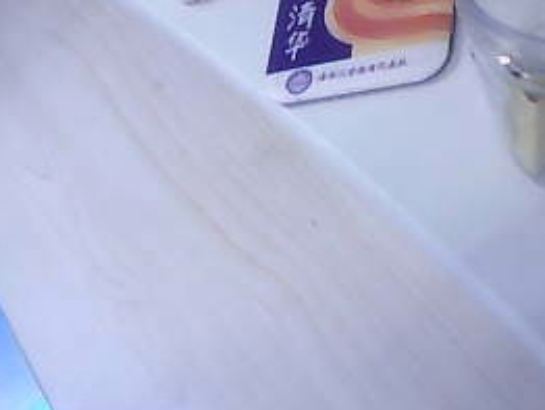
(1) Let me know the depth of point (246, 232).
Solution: Depth: 41 cm.
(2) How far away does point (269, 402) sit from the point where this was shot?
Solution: It's 36 cm away.
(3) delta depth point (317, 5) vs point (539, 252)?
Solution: It's 9 cm farther away.
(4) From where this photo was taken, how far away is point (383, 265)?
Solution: Estimated at 37 cm.
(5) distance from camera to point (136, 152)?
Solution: Around 46 cm.
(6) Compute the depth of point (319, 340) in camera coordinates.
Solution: I'd say 36 cm.
